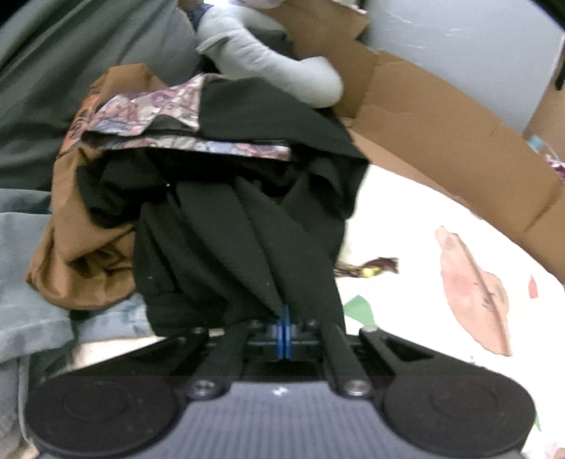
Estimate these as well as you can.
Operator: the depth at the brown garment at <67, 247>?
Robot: about 0.168 meters
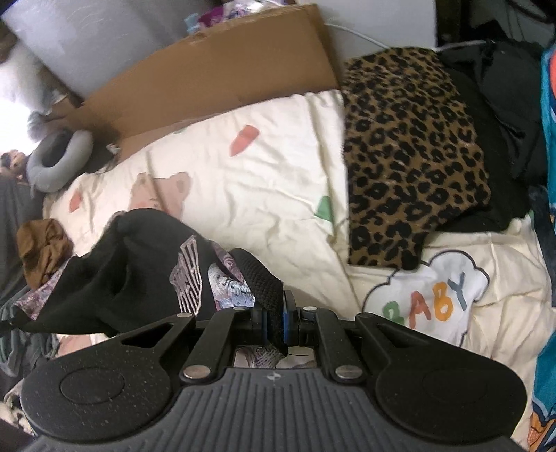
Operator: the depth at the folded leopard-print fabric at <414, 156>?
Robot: about 0.286 meters
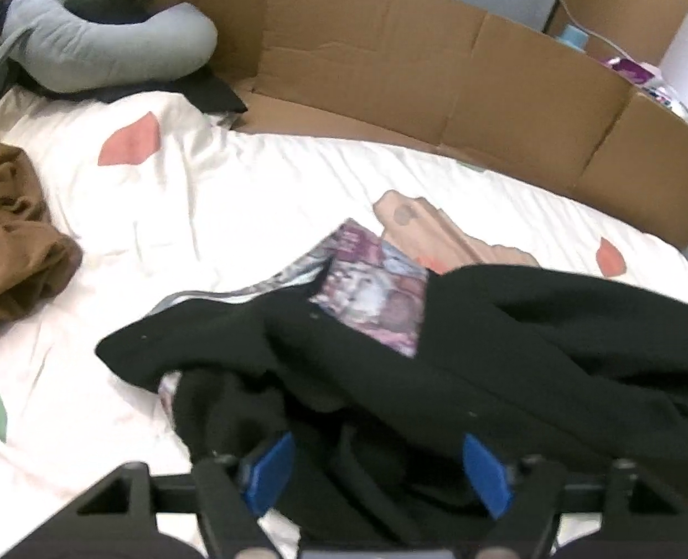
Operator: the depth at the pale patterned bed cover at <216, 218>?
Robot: about 0.362 meters
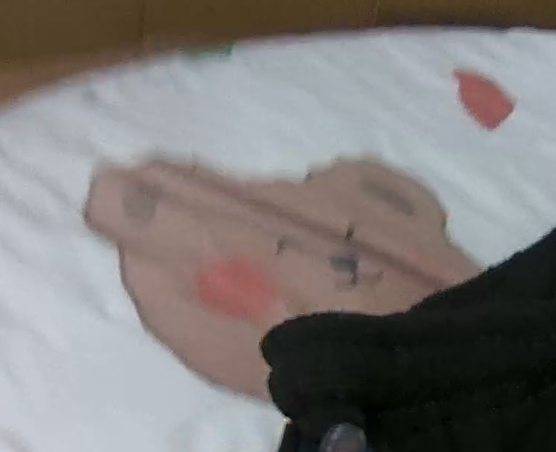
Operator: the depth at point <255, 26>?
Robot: about 0.473 meters
